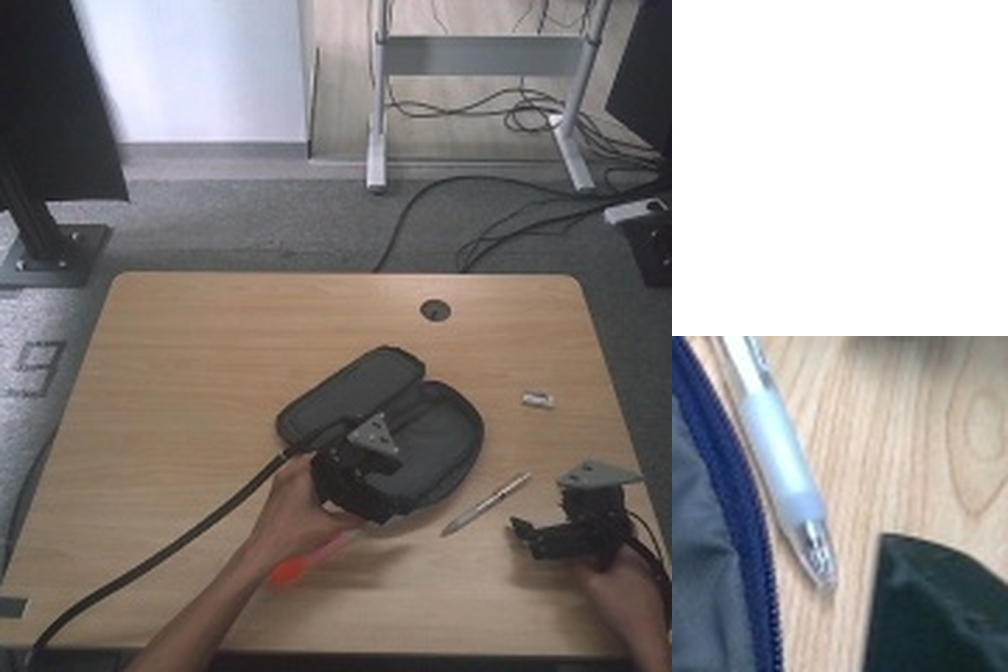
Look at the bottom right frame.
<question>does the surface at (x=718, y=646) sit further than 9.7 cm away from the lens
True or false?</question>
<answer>True</answer>
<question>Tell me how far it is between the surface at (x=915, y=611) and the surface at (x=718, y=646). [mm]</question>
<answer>59</answer>
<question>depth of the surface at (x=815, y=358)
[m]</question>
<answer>0.226</answer>
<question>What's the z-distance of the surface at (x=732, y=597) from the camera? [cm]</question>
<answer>14.4</answer>
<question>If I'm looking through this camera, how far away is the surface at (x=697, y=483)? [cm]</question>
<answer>15.6</answer>
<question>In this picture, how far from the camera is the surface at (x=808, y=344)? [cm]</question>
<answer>22.8</answer>
